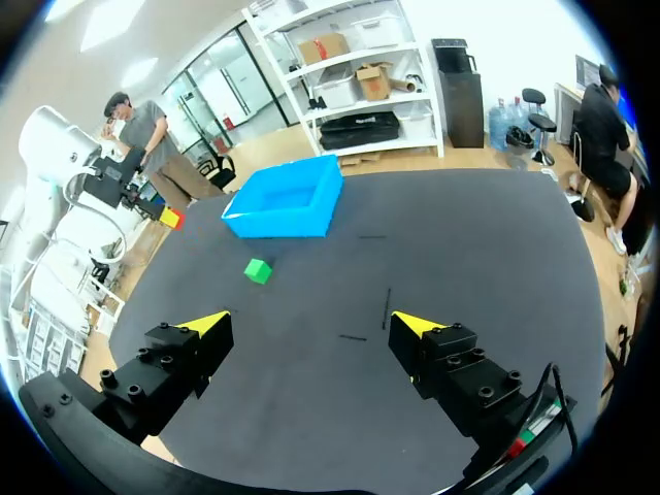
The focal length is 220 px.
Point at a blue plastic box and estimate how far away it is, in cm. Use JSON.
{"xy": [273, 225], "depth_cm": 39.7}
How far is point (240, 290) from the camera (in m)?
0.381
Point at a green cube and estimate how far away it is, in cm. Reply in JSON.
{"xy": [258, 269], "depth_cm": 35.7}
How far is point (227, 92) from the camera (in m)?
3.012
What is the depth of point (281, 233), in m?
0.416
